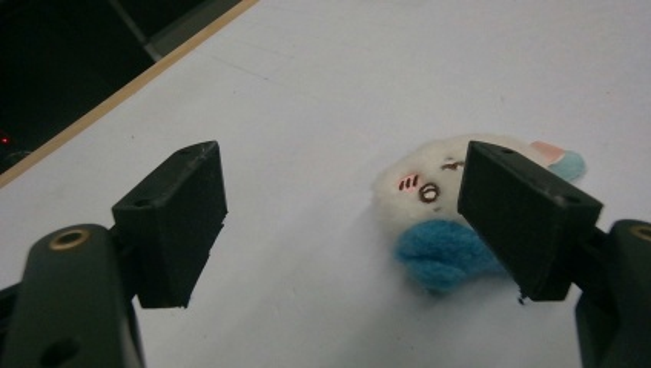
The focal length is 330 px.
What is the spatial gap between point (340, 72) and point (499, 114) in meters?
0.12

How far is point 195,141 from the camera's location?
249 mm

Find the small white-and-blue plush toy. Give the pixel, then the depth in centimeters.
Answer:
(438, 223), 11.8 centimeters

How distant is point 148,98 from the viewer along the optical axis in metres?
0.33

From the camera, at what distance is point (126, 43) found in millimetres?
1155

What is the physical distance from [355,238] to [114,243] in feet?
0.34

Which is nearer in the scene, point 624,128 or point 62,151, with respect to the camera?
point 624,128

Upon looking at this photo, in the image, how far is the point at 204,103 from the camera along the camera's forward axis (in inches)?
11.09

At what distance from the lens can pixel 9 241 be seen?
24.9 cm

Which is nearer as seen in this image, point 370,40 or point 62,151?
point 370,40

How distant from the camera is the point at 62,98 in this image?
116.2 cm

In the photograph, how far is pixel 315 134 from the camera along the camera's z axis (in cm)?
20.9

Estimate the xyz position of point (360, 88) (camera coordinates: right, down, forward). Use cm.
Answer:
(2.3, -6.5, 22.4)

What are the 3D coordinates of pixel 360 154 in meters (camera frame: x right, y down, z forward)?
(0.019, -0.017, 0.186)

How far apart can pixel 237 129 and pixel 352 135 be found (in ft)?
0.30

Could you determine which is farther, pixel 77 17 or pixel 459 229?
pixel 77 17

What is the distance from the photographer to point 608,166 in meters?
0.14

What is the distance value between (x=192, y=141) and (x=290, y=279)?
0.494 feet
